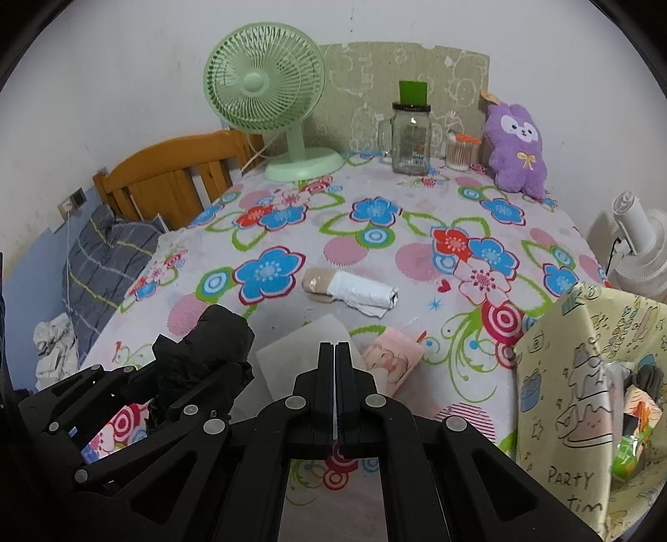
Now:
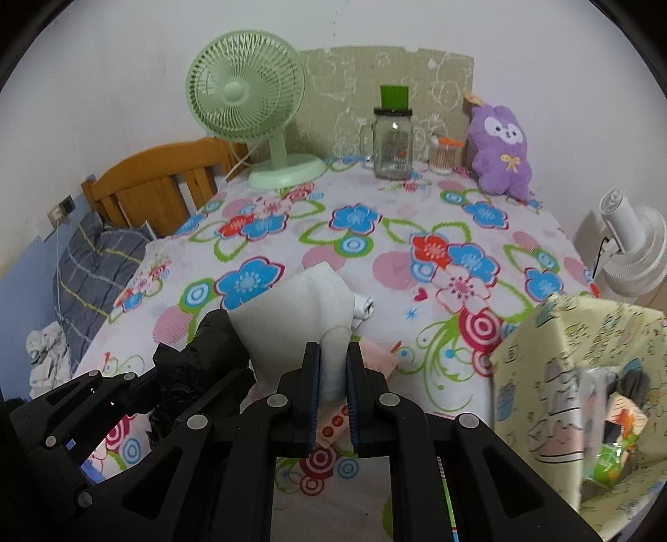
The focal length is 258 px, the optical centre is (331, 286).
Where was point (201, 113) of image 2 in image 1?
[219, 104]
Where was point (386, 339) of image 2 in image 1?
[411, 329]
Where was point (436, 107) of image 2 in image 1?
[452, 104]
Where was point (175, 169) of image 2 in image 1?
[189, 162]
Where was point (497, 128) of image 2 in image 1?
[513, 126]
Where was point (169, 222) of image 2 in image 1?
[182, 215]
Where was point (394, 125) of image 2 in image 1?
[413, 120]
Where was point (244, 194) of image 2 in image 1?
[261, 186]
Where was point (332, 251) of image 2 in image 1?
[354, 241]
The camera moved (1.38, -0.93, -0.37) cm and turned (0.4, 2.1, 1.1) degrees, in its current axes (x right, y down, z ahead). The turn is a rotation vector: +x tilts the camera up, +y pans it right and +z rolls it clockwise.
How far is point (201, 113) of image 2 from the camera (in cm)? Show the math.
In image 1: (219, 104)
Lens distortion: too large to triangulate
Estimated depth ≈ 33.9 cm
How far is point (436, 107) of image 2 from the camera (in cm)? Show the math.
In image 1: (452, 104)
Lens distortion: too large to triangulate
Estimated depth ≈ 43.3 cm
